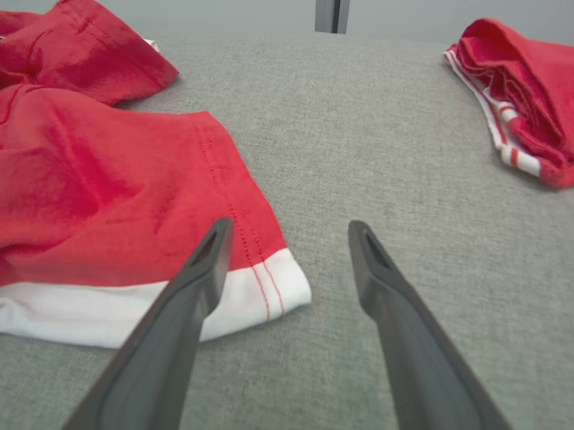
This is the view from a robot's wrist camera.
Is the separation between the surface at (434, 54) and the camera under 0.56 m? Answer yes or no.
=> Yes.
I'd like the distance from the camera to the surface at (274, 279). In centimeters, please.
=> 11.5 cm.
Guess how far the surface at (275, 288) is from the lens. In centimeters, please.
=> 11.5 cm.
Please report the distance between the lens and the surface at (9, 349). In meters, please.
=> 0.113 m.
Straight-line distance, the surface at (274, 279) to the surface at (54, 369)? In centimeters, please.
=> 8.9 cm.
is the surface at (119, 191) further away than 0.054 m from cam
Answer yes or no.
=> Yes.
